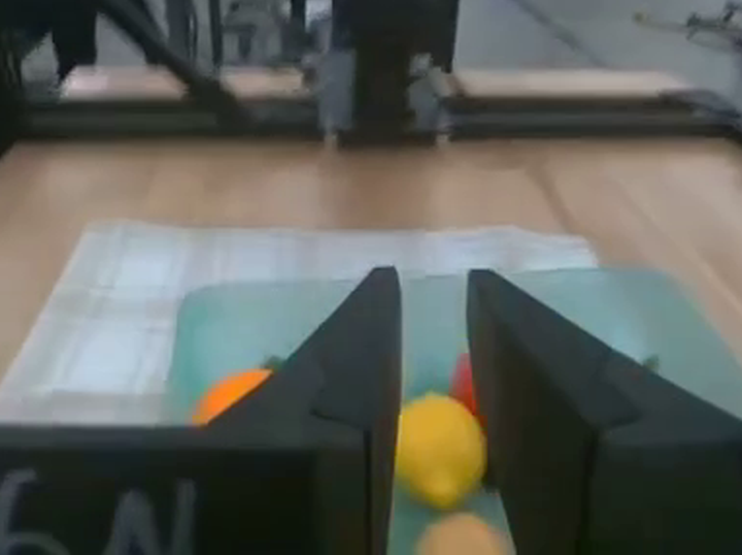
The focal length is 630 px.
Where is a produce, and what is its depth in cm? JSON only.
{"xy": [439, 441], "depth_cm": 27.5}
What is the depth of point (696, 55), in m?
3.51
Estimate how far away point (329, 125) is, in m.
0.58
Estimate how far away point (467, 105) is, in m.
0.64
